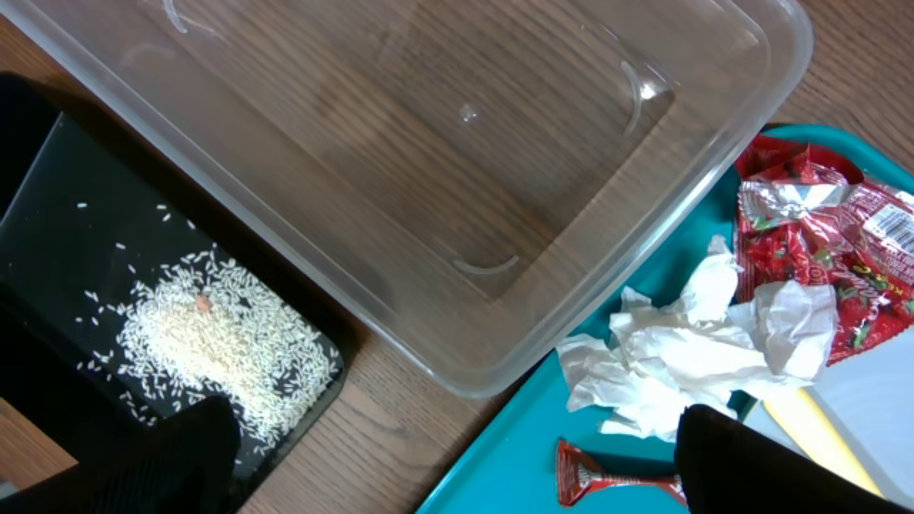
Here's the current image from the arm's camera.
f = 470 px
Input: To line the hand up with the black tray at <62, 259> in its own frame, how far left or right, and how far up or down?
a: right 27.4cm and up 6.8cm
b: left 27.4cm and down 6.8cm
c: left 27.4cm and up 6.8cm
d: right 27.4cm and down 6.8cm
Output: b
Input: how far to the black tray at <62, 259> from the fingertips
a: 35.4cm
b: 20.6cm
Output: a
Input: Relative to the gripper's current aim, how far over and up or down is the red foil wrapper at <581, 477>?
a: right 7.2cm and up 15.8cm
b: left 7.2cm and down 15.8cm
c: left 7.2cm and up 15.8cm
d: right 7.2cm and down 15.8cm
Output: d
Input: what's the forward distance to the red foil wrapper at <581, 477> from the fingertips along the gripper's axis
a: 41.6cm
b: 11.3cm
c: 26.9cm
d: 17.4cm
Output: b
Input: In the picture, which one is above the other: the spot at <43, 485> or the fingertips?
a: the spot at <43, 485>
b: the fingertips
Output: b
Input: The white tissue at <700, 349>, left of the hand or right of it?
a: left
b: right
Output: b
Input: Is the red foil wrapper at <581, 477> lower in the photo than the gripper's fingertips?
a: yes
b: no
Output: a
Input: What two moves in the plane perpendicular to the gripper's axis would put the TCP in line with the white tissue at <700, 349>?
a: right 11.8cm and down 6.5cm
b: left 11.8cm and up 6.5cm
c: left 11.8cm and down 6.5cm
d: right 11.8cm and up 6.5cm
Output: a
